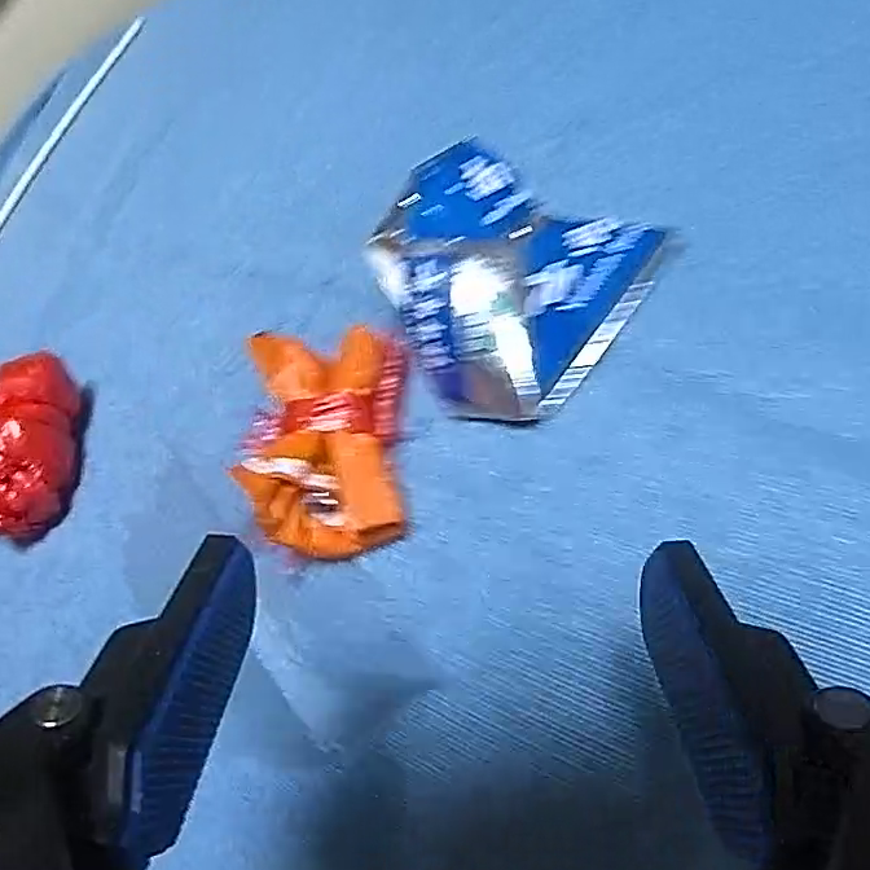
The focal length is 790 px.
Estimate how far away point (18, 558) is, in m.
0.314
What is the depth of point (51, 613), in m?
0.285
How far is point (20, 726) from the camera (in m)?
0.071
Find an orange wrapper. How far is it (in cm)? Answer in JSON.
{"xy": [325, 451], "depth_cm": 22.7}
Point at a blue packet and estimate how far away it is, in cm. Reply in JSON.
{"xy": [505, 295], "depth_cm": 22.8}
